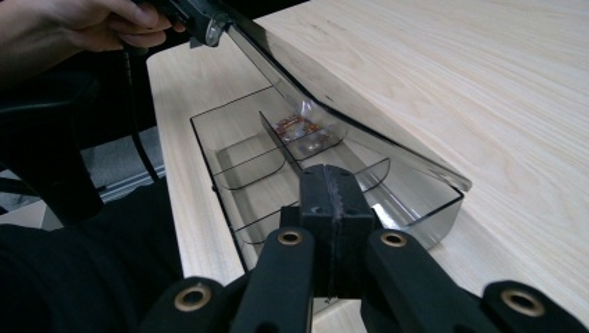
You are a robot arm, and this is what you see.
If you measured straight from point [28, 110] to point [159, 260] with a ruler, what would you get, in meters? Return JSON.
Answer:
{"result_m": 0.220}
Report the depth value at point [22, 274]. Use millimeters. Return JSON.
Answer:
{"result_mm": 240}
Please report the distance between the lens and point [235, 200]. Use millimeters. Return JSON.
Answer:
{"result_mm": 247}
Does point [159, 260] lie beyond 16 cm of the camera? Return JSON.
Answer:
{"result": true}
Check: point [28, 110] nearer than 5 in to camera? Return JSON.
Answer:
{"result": false}
